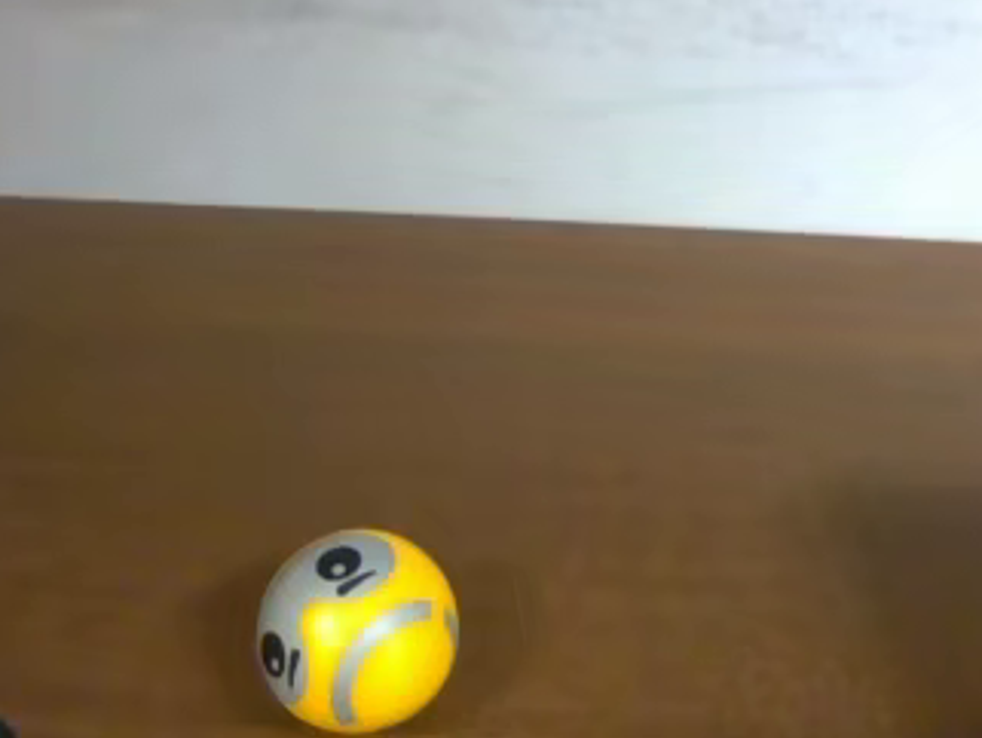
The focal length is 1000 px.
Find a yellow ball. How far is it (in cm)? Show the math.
Location: (359, 610)
Edge pixels: (357, 531), (357, 733)
Size in pixels = 733 - 531 = 202 px
Physical size ~ 5.6 cm
Distance from the camera = focal length * physical size / size in pixels = 1000 * 5.6 / 202 = 27.7 cm
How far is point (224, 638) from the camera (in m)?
0.329
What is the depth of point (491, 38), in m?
0.567
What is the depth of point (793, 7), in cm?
54.8
